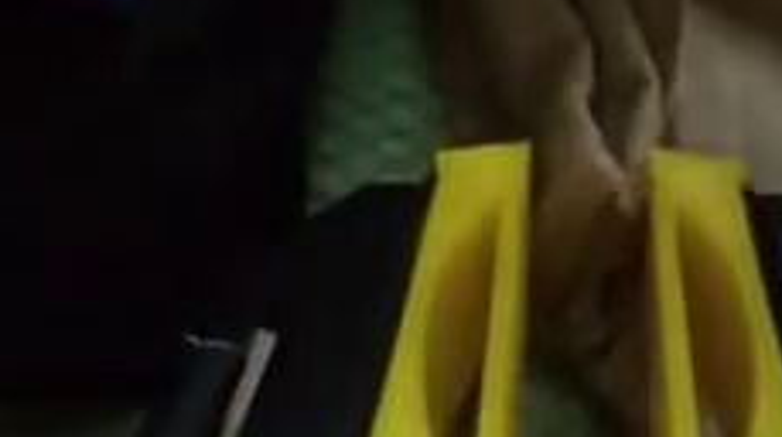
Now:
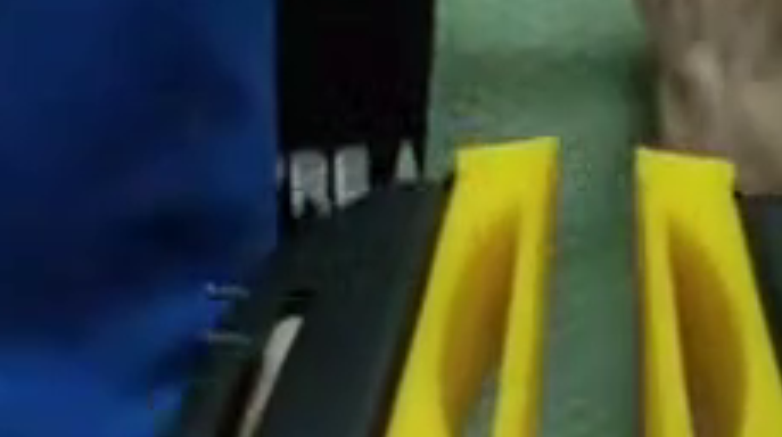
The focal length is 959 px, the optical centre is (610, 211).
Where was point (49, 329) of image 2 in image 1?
out of view
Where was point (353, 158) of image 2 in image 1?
out of view
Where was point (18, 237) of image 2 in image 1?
out of view
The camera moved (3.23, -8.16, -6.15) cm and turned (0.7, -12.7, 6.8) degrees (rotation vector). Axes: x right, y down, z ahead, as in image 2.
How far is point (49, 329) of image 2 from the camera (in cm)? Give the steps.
Same point in image 1: out of view, so can't triangulate
Depth ≈ 17.4 cm
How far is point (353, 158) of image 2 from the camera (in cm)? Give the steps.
Same point in image 1: out of view, so can't triangulate
Depth ≈ 21.2 cm
